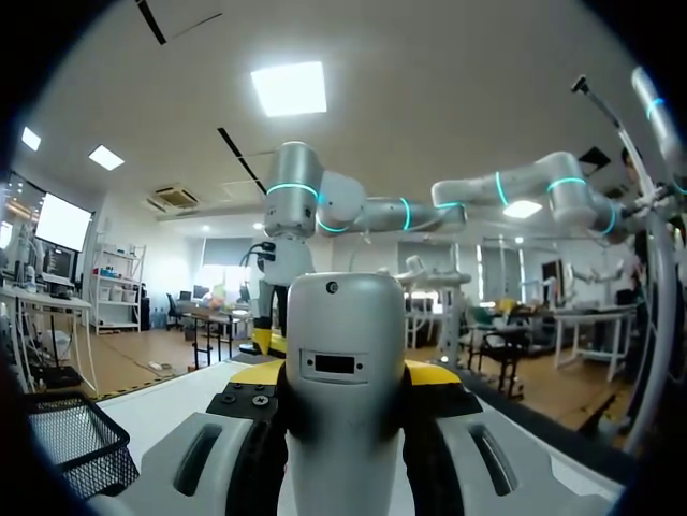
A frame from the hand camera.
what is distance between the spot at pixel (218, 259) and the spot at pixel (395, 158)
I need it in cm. 450.6 centimetres.
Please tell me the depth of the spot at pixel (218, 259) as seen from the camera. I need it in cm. 481.9 centimetres.
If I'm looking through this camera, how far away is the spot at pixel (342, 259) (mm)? 4802 millimetres.
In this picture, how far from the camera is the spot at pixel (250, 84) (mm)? 1345 millimetres.
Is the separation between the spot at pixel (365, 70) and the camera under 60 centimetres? No.
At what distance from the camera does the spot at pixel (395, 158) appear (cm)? 250.4 centimetres.
